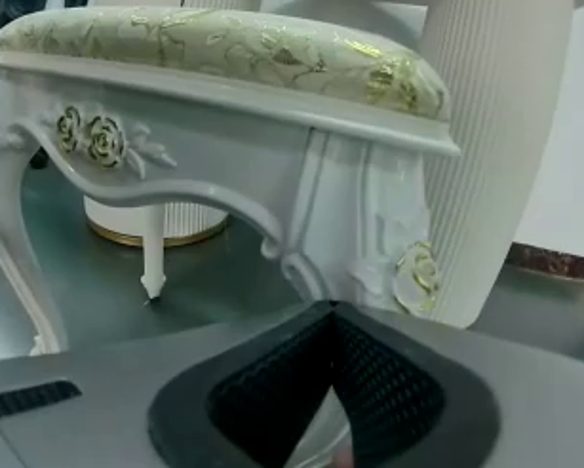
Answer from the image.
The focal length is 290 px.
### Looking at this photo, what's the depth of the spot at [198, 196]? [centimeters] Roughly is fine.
14

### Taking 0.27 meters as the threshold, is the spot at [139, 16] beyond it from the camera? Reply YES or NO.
NO

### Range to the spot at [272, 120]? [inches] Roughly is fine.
4

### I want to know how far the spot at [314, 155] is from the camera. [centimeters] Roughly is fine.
11

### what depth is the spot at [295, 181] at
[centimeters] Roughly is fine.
12

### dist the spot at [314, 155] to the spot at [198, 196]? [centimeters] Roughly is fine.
6

